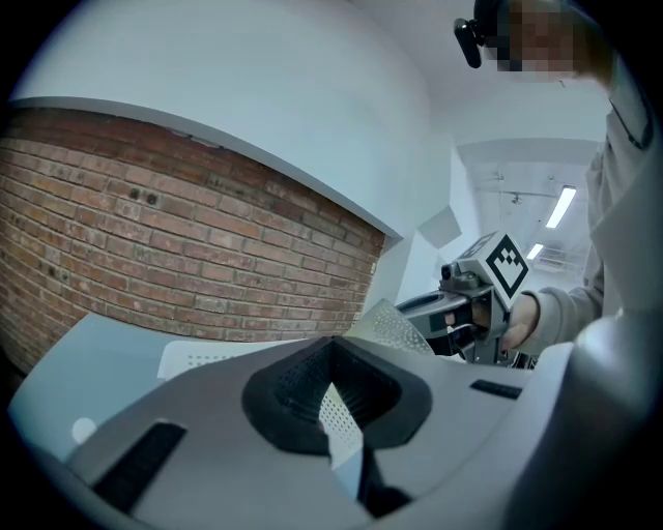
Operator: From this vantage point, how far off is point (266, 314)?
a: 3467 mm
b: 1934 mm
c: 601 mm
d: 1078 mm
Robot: c
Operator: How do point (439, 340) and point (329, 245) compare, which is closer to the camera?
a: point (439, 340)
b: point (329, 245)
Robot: a
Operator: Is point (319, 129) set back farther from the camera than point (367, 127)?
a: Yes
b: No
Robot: b
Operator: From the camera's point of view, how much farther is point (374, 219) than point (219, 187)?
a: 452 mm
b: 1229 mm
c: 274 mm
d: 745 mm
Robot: c
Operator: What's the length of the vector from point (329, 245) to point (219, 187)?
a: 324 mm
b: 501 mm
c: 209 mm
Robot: b
